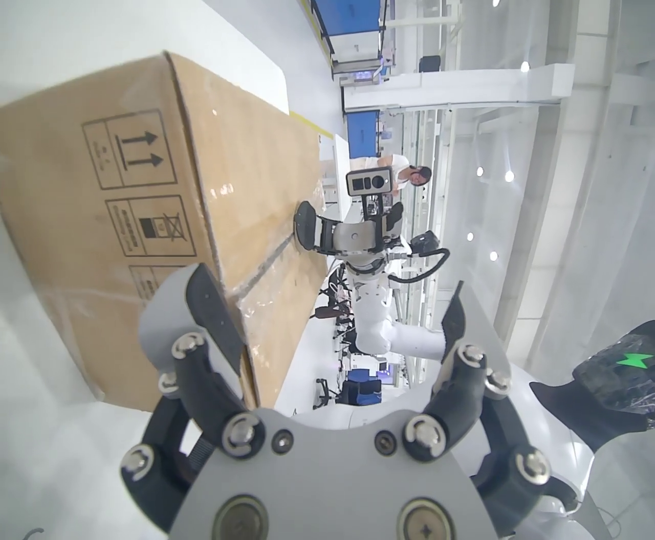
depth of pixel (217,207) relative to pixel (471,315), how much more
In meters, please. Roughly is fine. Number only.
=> 0.03
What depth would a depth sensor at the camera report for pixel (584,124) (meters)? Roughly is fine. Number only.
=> 3.44
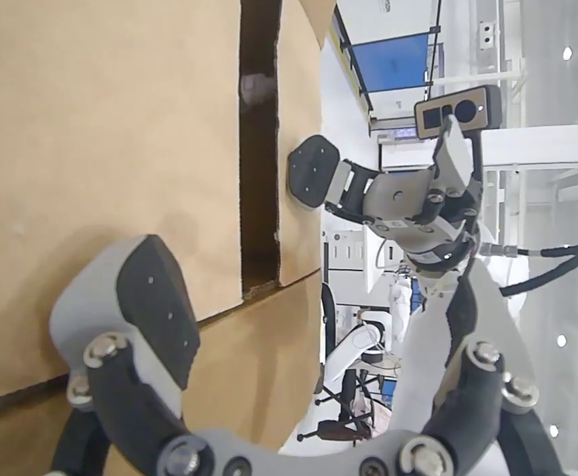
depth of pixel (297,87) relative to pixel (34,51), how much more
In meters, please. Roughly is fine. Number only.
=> 0.18
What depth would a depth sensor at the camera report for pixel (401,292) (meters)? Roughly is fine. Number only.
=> 1.84
